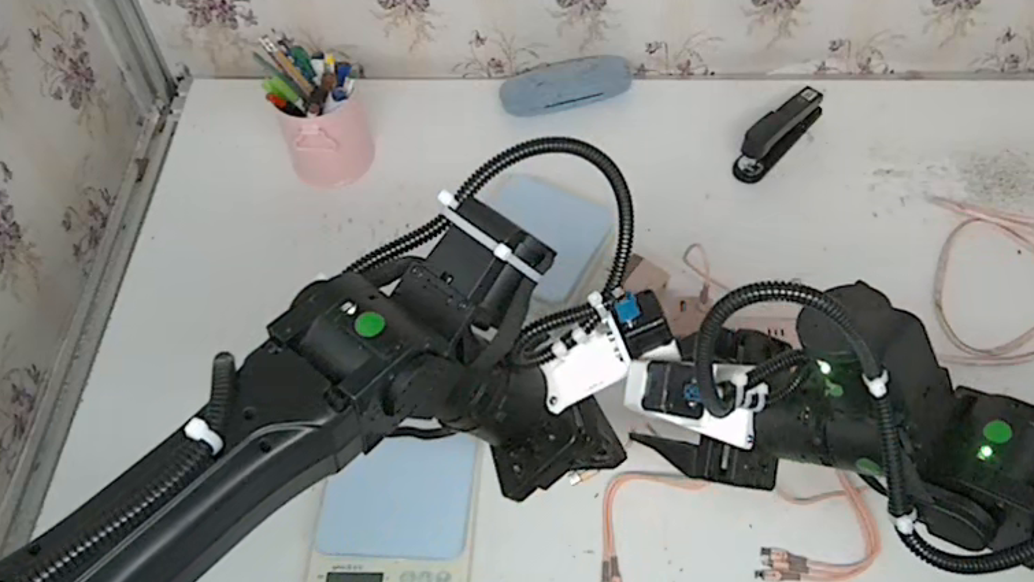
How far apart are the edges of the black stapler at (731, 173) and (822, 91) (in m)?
0.149
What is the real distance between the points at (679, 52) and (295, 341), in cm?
81.0
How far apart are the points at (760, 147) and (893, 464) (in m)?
0.583
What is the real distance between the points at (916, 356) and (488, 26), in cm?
77.9
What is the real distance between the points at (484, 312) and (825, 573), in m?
0.453
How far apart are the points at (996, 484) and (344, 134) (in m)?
0.735
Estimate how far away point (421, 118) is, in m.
1.192
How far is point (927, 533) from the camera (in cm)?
56.8
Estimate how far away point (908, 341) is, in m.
0.554
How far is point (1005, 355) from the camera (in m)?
0.979
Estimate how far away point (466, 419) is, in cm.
59.9
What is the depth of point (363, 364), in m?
0.497
